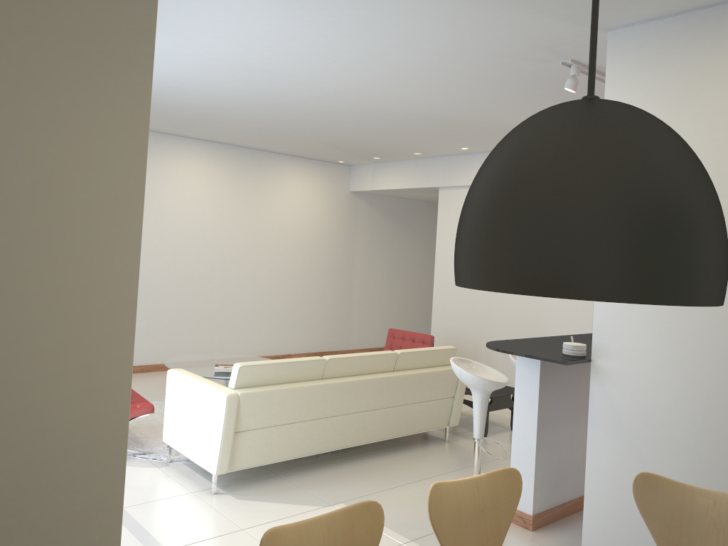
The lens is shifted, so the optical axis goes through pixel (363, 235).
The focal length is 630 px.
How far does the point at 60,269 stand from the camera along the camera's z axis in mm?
2164

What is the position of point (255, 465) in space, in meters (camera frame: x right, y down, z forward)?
(-0.79, 1.68, 4.61)

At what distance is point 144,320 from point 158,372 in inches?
28.1

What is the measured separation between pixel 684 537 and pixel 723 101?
214 cm

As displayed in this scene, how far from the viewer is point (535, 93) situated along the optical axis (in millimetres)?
5339

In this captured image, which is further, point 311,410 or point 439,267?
point 439,267

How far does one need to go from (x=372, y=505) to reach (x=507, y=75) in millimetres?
3611

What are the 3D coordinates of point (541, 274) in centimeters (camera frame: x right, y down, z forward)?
(35, 8, 123)

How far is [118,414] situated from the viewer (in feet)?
7.57

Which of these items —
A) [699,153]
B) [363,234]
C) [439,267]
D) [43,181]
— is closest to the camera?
[43,181]

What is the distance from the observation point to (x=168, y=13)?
3978 millimetres

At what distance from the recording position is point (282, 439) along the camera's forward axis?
15.5 feet

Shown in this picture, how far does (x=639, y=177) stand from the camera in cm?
121

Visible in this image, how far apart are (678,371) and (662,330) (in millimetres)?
228

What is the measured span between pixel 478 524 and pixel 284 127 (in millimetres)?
5755

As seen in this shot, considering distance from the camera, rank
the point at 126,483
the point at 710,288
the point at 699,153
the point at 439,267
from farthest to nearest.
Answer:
the point at 439,267 > the point at 126,483 > the point at 699,153 > the point at 710,288

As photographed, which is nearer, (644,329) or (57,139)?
(57,139)

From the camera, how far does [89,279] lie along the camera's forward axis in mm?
2231

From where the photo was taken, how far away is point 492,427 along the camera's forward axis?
21.7ft

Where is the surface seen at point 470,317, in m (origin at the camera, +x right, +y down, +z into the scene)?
(1.46, 1.11, 8.57)

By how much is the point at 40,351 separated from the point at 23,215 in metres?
0.46

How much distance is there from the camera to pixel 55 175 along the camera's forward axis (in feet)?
7.05

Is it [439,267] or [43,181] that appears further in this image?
[439,267]
